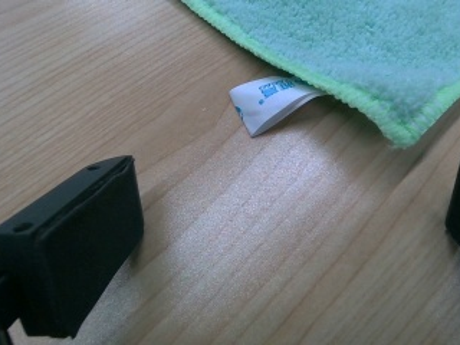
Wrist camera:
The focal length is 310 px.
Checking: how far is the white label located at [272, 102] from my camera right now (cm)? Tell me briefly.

Close to 11 centimeters.

